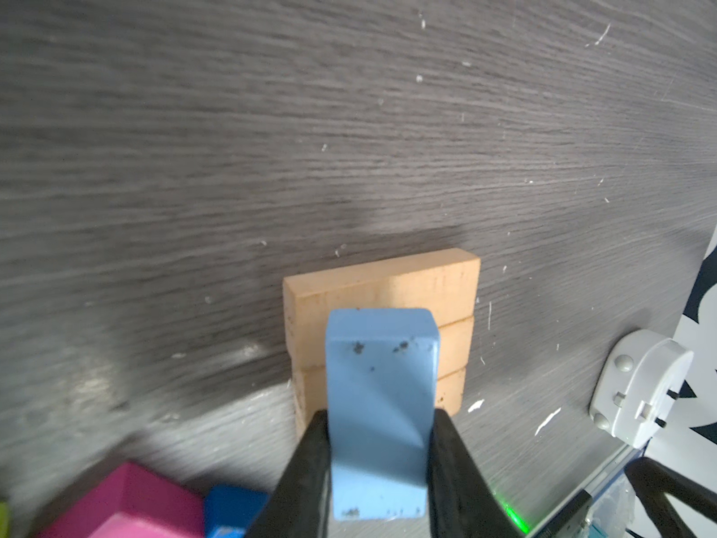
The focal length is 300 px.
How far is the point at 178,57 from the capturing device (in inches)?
2.66

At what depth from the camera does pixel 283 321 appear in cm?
10.1

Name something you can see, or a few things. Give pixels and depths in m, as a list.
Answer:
- chipped light blue bar (381, 362): 0.075 m

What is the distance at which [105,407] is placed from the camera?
3.33 inches

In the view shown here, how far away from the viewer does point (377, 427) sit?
0.264 feet

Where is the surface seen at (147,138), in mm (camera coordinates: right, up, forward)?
(-48, 28, 70)

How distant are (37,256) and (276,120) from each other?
59mm

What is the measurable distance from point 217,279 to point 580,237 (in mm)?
198

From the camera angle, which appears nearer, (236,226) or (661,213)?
(236,226)

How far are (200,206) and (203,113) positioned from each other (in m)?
0.021

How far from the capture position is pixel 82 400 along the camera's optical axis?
8.2 cm

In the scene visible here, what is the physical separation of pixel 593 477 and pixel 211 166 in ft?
1.675

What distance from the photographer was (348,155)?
92 millimetres

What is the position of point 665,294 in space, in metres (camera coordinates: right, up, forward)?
(0.323, -0.025, 0.296)

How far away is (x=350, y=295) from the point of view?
0.093m

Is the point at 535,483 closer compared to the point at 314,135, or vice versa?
the point at 314,135

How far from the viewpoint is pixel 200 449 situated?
0.332 ft

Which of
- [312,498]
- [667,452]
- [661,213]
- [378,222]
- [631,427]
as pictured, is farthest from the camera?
[667,452]
